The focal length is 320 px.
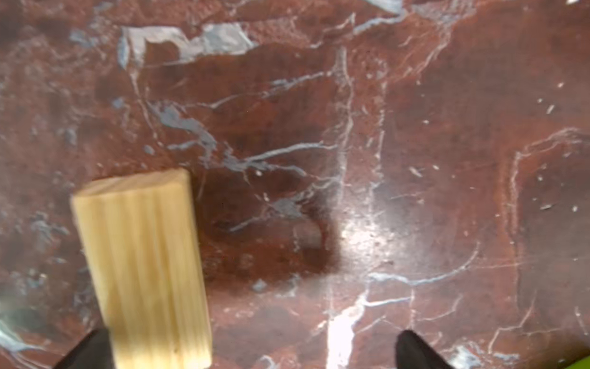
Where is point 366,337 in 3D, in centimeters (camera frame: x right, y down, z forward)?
(2.7, 5.6, 13.4)

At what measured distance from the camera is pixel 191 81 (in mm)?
88

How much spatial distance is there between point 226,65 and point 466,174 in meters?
0.09

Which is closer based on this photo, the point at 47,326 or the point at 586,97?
the point at 47,326

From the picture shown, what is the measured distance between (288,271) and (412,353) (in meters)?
0.04

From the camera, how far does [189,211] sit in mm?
90

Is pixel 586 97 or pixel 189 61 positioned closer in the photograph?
pixel 189 61

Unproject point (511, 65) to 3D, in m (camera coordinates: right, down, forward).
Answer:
(0.069, -0.036, 0.111)

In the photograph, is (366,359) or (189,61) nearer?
(189,61)

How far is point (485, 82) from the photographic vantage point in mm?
111

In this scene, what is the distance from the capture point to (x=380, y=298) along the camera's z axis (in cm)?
12.9

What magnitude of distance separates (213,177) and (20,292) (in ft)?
0.24

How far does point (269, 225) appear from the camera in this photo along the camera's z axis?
109mm

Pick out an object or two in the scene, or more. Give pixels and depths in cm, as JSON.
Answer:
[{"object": "pale wood block", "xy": [143, 275], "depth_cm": 8.7}]

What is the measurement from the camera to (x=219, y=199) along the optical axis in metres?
0.10

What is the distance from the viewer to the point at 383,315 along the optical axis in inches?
5.21

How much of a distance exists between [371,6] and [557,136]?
8.3cm

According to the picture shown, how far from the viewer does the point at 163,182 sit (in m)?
0.09
